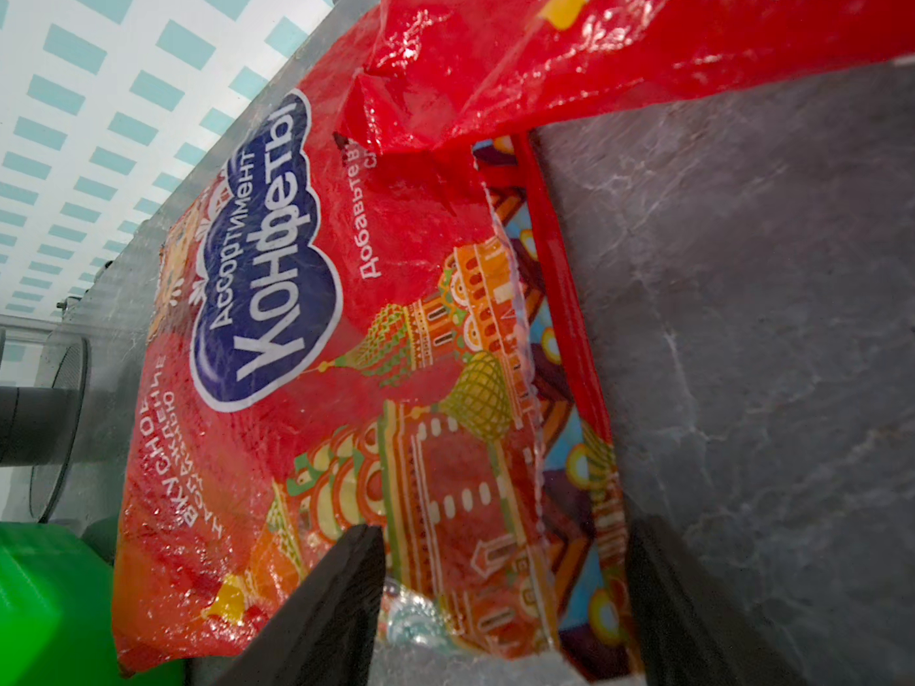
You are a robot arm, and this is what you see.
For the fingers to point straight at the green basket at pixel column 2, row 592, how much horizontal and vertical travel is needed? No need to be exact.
Correction is 9 inches to the left and 4 inches down.
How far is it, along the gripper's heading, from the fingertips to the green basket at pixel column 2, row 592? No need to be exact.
The green basket at pixel column 2, row 592 is 2 inches ahead.
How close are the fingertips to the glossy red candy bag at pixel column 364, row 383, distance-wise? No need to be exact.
2 inches away.
